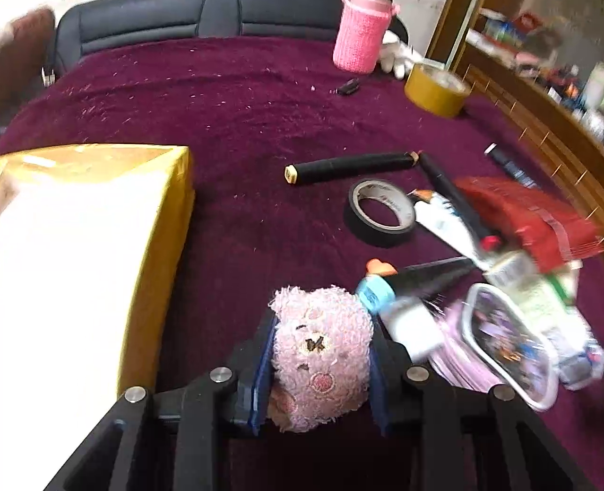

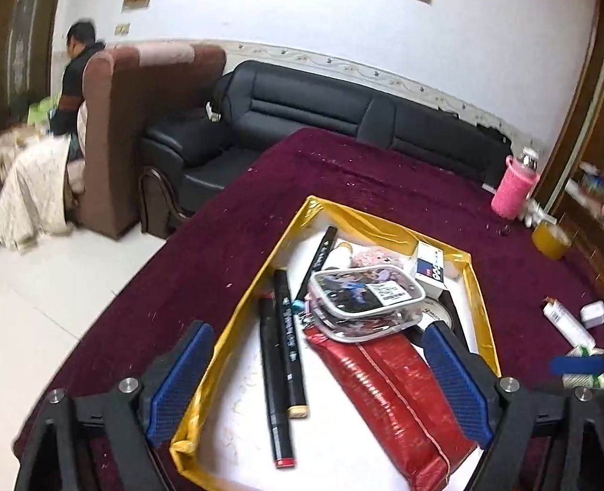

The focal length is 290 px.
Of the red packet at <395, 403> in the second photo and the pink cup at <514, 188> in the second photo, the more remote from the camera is the pink cup.
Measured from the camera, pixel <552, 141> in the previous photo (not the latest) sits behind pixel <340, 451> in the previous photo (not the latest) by 0.552 meters.
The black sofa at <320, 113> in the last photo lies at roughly 1.472 meters from the camera.
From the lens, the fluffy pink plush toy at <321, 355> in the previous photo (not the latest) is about 0.091 meters away.
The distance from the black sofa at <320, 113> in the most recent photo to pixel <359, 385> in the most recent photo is 1.521 meters.
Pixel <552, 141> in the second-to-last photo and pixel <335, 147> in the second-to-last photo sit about 0.958 meters from each other.
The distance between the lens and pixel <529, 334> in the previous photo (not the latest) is 0.150 meters.
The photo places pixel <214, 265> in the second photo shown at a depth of 0.284 meters.
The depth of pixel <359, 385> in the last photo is 0.192 meters.
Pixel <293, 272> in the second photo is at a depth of 0.299 meters.
